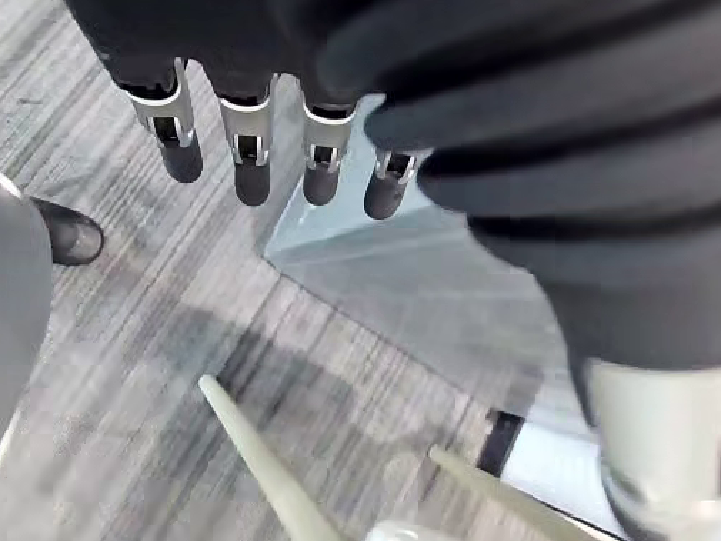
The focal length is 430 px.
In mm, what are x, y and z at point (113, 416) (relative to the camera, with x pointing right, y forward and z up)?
(-291, 500, -171)

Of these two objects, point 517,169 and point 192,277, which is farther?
point 192,277

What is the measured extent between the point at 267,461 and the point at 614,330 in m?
0.282

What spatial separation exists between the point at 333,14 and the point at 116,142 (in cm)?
54.2

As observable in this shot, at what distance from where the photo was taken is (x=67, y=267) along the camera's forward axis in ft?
1.582

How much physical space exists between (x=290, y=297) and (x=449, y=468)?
0.372 meters

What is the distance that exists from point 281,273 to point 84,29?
1.695 feet

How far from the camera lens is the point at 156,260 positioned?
521mm

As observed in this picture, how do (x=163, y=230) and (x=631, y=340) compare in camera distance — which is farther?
(x=163, y=230)

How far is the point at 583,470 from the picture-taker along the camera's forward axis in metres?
0.656

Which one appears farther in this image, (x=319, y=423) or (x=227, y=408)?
(x=319, y=423)

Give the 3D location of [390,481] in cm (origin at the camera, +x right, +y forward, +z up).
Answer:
(4.3, 65.0, -31.2)

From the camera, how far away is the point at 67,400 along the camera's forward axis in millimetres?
481

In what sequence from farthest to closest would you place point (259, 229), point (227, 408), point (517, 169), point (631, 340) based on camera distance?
point (259, 229)
point (227, 408)
point (631, 340)
point (517, 169)

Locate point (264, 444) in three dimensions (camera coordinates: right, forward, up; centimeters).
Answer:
(-7.5, 33.6, -13.5)

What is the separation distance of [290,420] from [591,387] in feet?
1.740

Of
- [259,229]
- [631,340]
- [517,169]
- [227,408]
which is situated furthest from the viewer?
[259,229]

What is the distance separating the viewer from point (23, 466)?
0.464 m

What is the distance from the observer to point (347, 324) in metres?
0.626

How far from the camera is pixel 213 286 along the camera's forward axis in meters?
0.548

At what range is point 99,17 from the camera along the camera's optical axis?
70mm

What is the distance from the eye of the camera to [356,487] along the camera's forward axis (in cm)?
62.5

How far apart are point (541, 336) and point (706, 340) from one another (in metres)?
0.335
